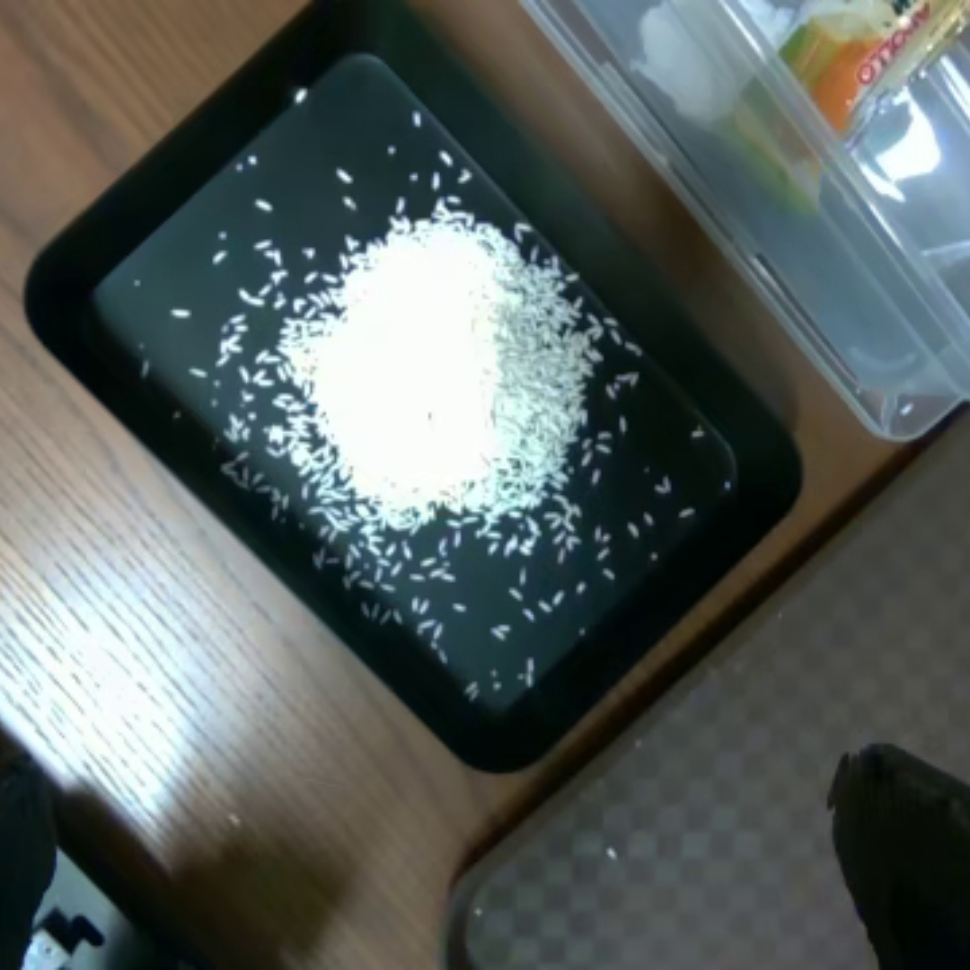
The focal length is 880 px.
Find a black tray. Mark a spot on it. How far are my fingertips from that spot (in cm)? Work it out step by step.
Where the fingertips would meet: pixel (430, 795), depth ≈ 9.5 cm
Black tray: pixel (351, 98), depth ≈ 36.3 cm
Forward = object depth - fingertip depth = 36.3 - 9.5 = 26.8 cm
Right of the fingertips ≈ -3.6 cm
Down from the fingertips ≈ -19.5 cm
Distance = sqrt(forward^2 + right^2 + down^2) = sqrt(26.8^2 + (-3.6)^2 + (-19.5)^2) = 33.3 cm
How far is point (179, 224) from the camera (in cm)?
35.8
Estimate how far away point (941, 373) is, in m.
0.33
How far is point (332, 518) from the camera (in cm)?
37.1
